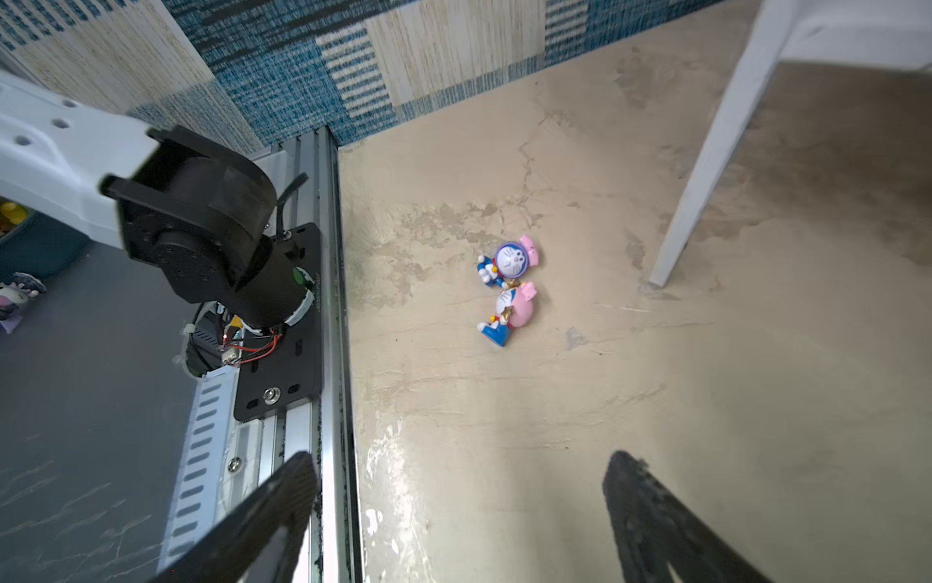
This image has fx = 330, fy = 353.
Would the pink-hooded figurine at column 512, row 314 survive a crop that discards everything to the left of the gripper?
yes
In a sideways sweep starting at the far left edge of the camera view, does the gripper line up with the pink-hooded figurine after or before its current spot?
after
